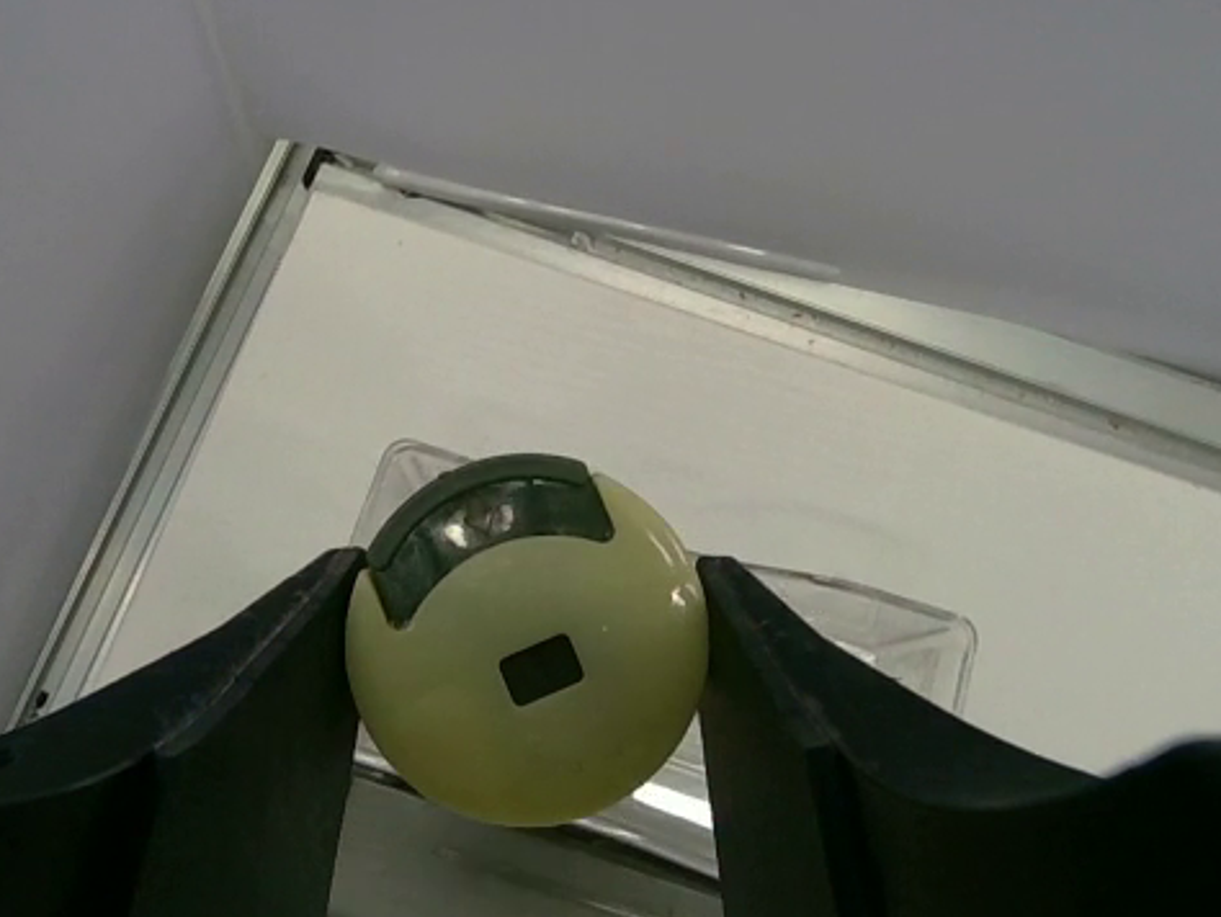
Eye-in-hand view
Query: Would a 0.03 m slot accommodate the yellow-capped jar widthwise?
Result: No
